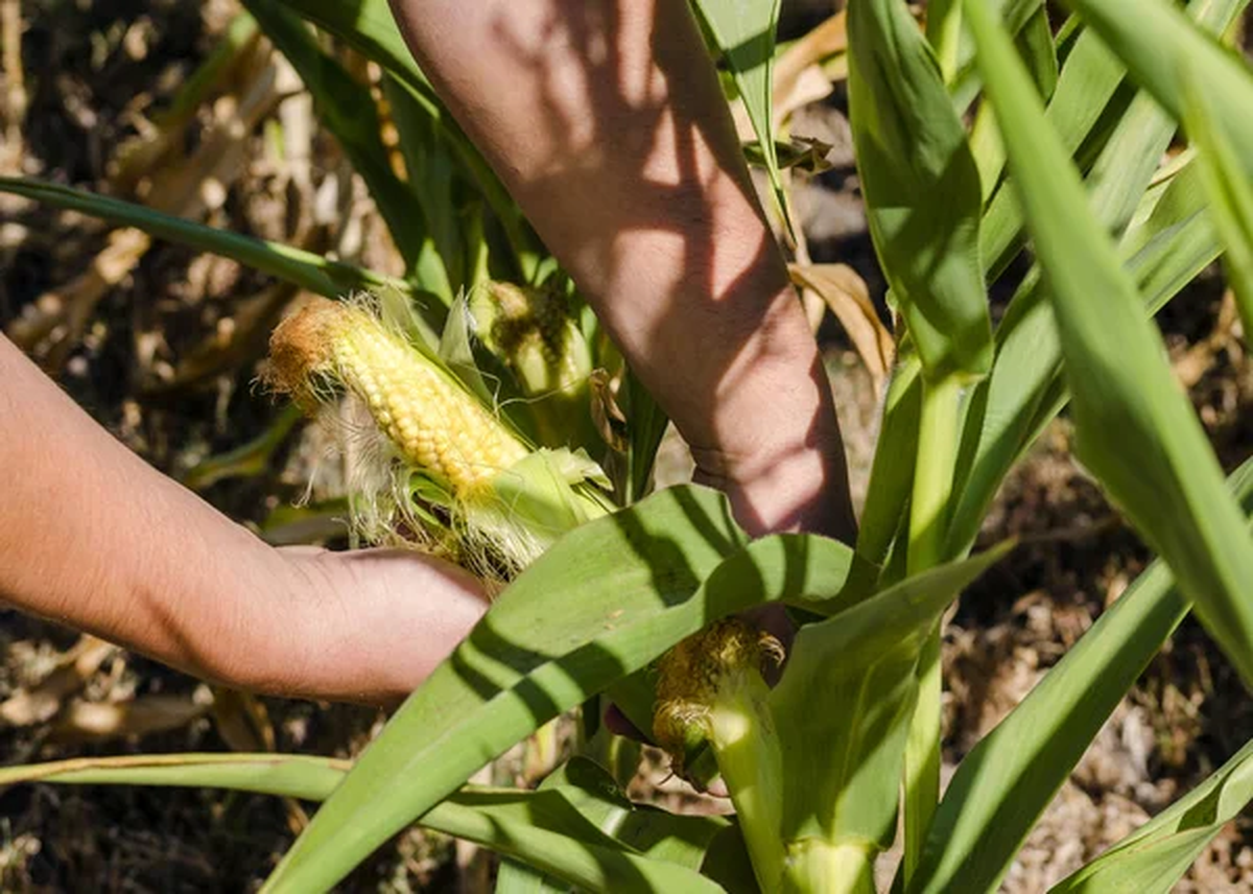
the small corn ear @ (539, 356) - width - 0.044 m
the small corn ear @ (539, 356) vs the green leaf @ (1038, 343) nearer - the green leaf
d(the corn cob @ (435, 445), the small corn ear @ (539, 356)) - 0.201 m
